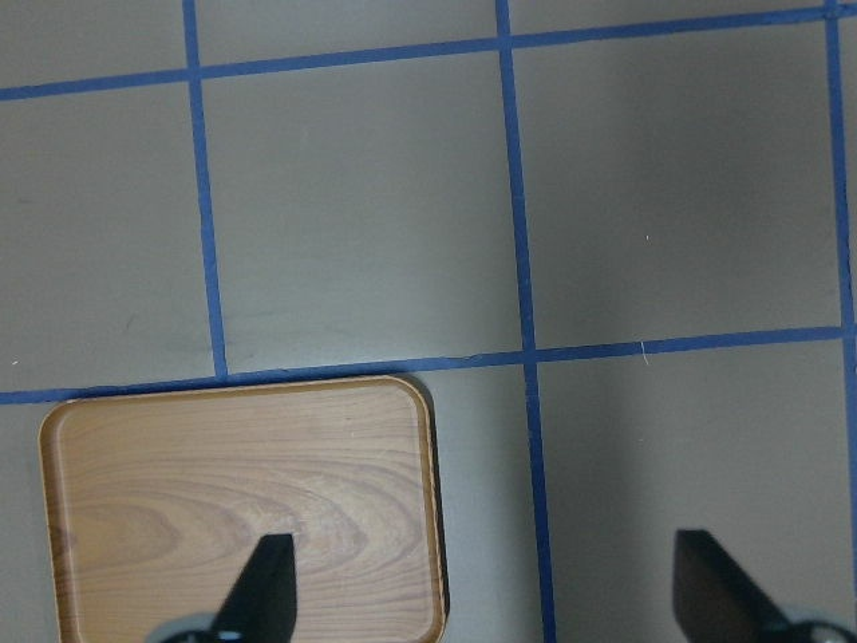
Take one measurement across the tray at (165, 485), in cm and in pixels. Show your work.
True size: about 31.4 cm
Edge pixels: (50, 536), (437, 506)
Size in pixels = sqrt((437 - 50)^2 + (536 - 506)^2) = 388 px
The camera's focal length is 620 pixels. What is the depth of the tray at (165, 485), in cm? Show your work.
Distance from the camera = focal length * true size / size in pixels = 620 * 31.4 / 388 = 50.2 cm
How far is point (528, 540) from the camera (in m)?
0.487
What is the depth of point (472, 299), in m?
0.484
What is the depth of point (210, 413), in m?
0.492
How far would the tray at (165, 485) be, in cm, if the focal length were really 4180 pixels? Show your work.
Distance from the camera = focal length * true size / size in pixels = 4180 * 31.4 / 388 = 338.3 cm
